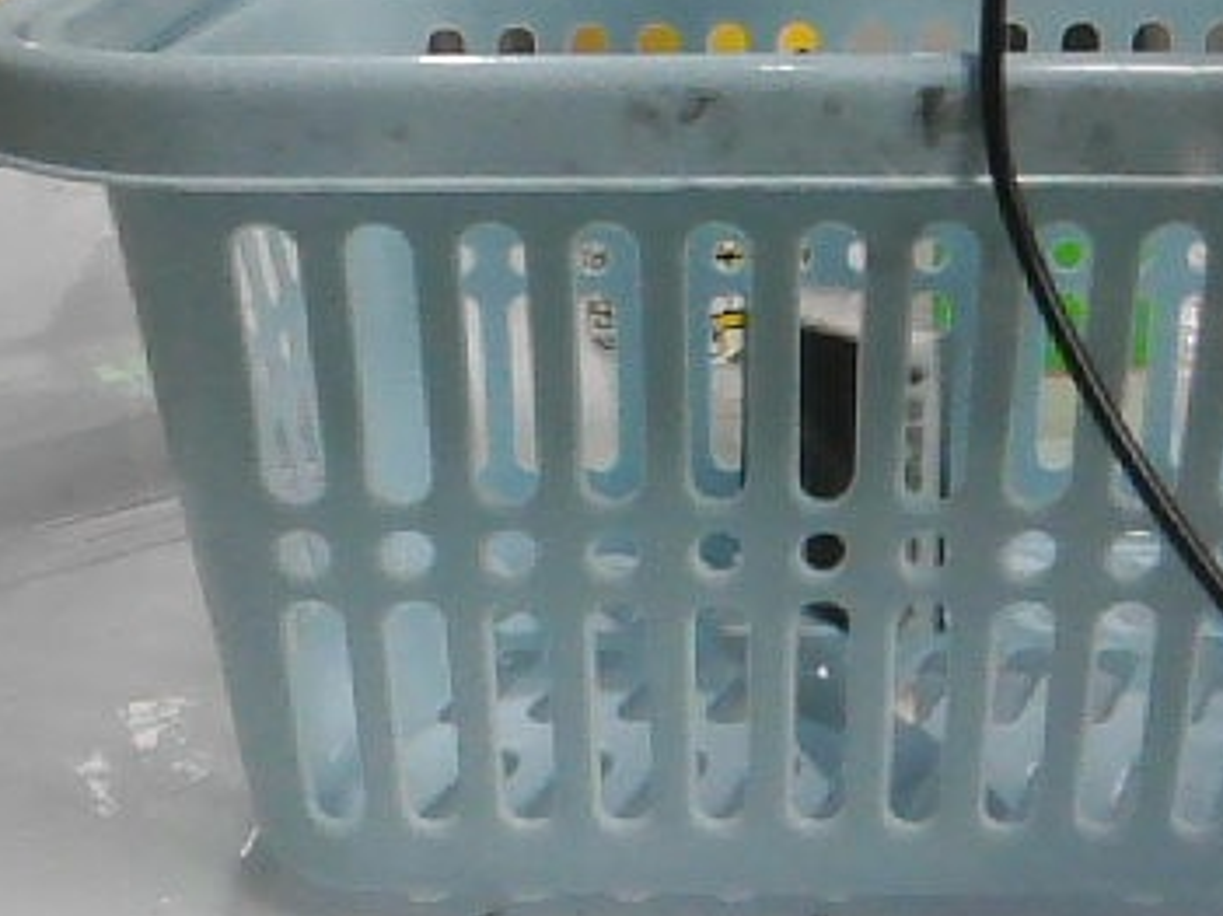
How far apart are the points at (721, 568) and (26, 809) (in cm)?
18.9
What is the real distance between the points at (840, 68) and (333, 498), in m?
0.122
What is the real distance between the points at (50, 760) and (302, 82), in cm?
22.6
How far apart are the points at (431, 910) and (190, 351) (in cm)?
13.3
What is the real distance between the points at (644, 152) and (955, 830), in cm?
15.6
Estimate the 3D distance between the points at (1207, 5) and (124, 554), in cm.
34.9
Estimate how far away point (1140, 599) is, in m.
0.315
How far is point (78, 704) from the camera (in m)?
0.439
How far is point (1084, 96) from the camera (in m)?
0.255
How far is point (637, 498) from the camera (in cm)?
31.1
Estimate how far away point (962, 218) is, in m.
0.283
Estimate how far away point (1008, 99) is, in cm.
25.5
